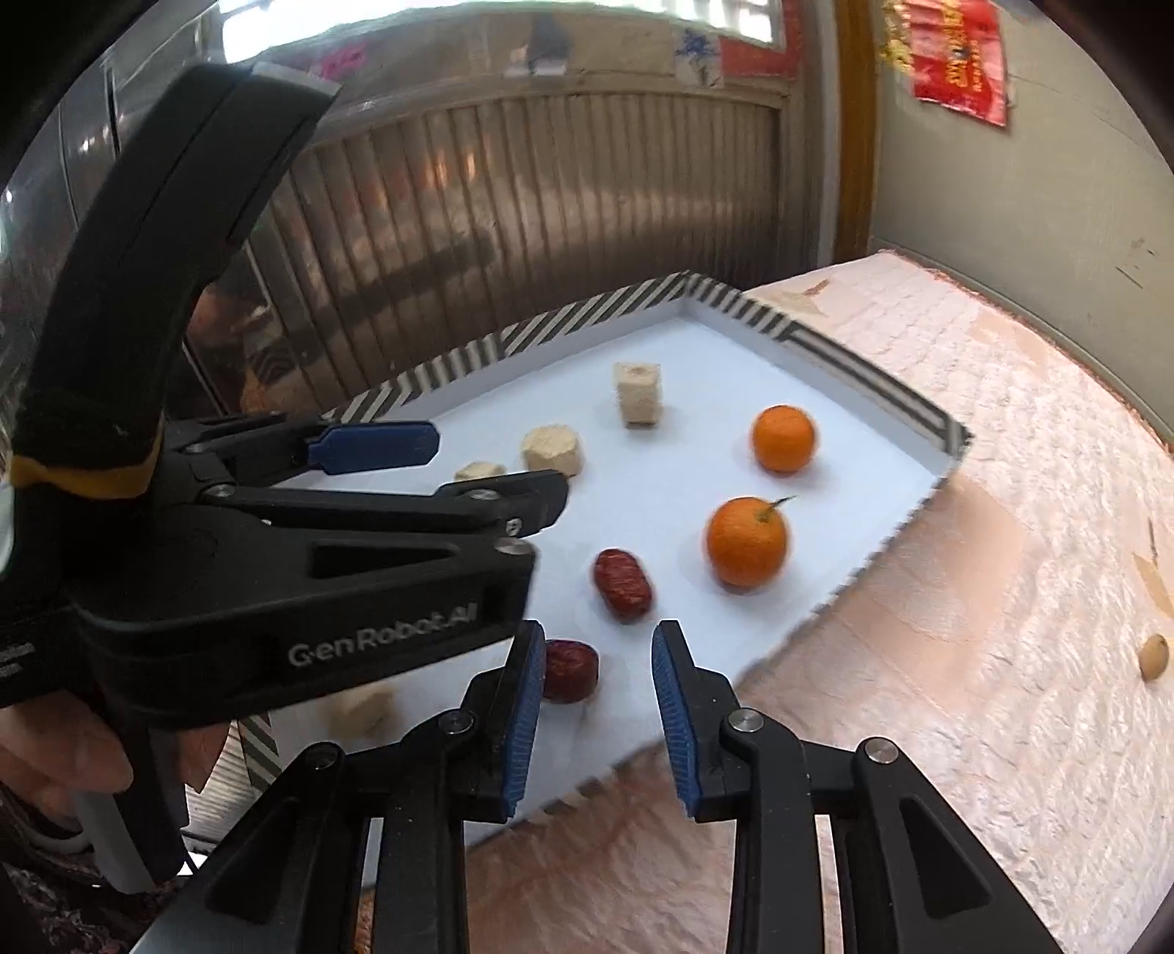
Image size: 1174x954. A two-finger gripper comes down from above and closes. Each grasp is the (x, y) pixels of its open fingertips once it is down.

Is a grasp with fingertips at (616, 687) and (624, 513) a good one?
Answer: No

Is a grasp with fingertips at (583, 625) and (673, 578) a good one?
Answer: Yes

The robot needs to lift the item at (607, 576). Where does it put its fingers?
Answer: [[574, 612], [668, 569]]

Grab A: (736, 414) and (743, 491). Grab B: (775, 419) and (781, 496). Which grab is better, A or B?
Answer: B

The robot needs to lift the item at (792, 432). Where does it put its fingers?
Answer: [[715, 459], [822, 432]]

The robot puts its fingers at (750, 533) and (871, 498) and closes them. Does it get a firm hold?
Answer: No

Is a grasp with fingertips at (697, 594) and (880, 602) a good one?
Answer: No

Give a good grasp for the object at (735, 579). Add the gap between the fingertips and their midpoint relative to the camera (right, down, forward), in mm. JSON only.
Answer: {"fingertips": [[675, 541], [806, 580]], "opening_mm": 54, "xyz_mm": [58, 15, 165]}

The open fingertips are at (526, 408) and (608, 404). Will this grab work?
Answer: No

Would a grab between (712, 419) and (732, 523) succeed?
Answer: No

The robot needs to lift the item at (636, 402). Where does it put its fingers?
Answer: [[597, 412], [682, 409]]

